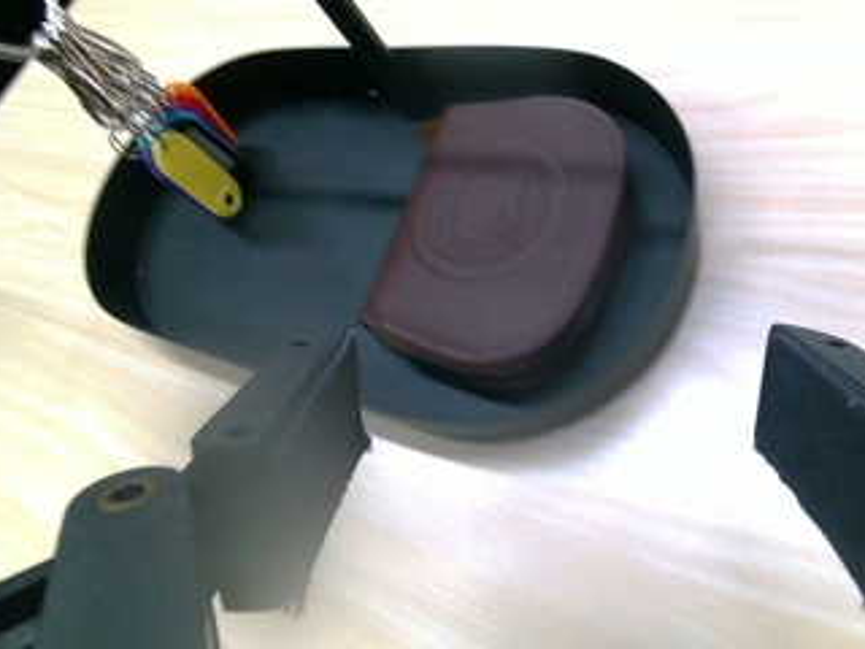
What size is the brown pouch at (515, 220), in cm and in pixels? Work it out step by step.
Physical size ≈ 11.2 cm
Endpoints: (458, 375), (560, 98)
Size in the image = sqrt((560 - 458)^2 + (375 - 98)^2) = 295 px
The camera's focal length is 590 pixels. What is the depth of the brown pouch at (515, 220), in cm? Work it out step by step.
Depth = focal length * physical size / size in the image = 590 * 11.2 / 295 = 22.4 cm
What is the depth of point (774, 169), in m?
0.210
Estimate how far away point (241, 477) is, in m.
0.067
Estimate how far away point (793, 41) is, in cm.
22.8
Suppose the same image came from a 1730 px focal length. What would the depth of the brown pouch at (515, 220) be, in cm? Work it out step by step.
Depth = focal length * physical size / size in the image = 1730 * 11.2 / 295 = 65.7 cm
